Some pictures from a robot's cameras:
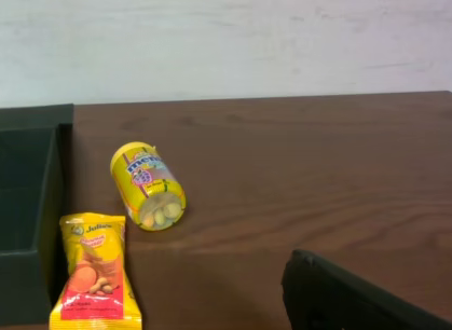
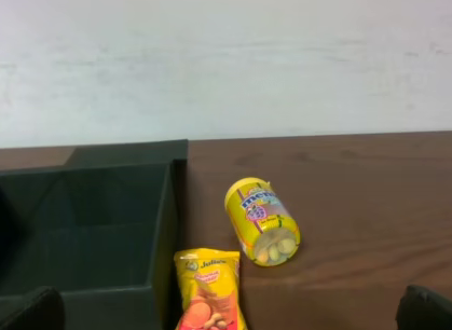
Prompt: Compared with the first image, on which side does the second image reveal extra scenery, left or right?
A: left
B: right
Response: A

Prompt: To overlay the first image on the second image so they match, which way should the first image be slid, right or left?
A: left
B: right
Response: B

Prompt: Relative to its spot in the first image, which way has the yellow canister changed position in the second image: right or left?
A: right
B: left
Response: A

